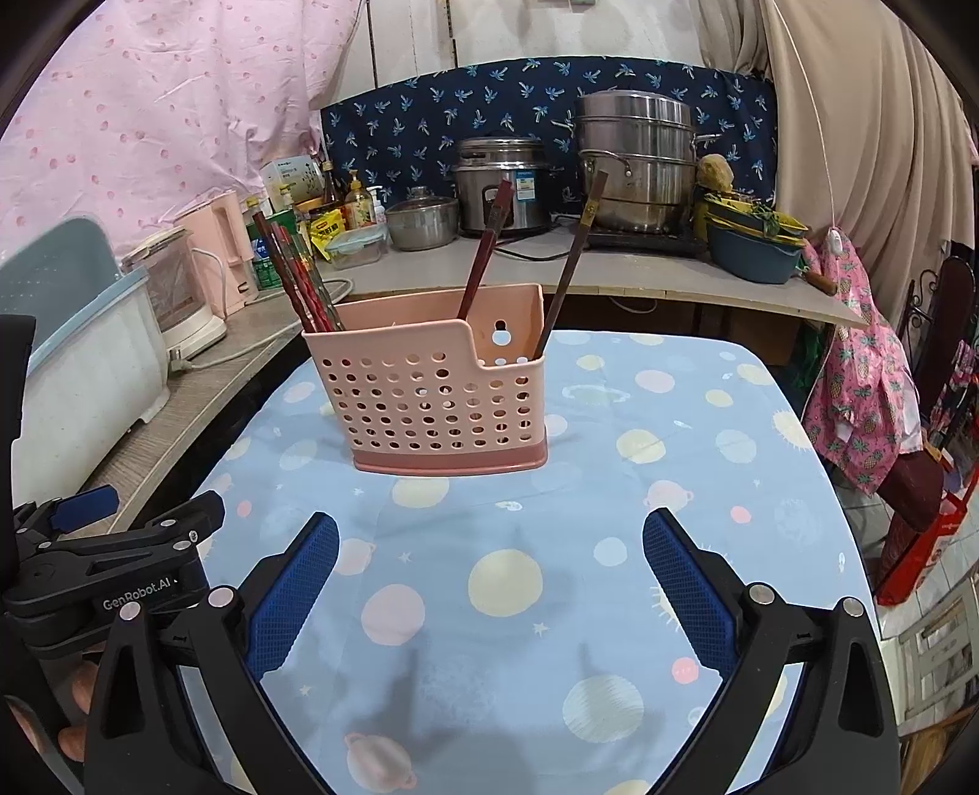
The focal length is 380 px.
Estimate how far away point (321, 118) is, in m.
0.896
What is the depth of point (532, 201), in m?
0.806
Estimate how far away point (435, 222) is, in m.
0.818
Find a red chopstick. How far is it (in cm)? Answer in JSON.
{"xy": [505, 194], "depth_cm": 23.3}
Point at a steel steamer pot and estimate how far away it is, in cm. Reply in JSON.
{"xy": [637, 136], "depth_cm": 56.7}
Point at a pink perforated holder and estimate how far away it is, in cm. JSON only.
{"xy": [429, 393], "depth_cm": 28.4}
